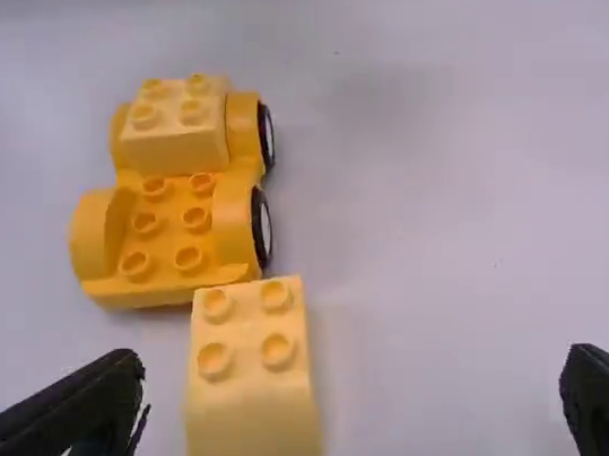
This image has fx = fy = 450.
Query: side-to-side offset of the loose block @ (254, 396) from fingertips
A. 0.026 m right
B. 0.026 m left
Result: B. 0.026 m left
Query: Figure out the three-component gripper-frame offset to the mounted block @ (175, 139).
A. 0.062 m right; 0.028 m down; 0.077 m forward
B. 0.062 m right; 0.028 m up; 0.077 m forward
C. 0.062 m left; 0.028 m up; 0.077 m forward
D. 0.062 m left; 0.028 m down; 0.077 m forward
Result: C. 0.062 m left; 0.028 m up; 0.077 m forward
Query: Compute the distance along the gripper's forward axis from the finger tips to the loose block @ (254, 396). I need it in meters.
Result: 0.010 m.
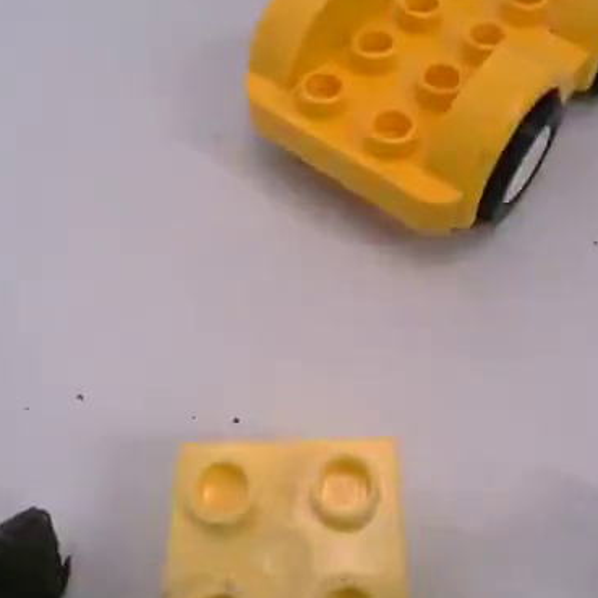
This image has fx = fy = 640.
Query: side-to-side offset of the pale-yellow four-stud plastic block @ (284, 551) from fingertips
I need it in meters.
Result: 0.011 m left.
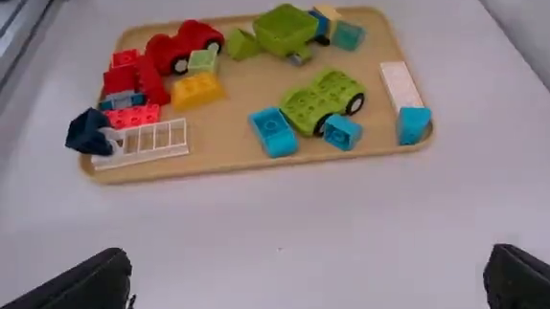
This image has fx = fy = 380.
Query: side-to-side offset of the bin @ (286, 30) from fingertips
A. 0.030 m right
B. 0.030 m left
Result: B. 0.030 m left
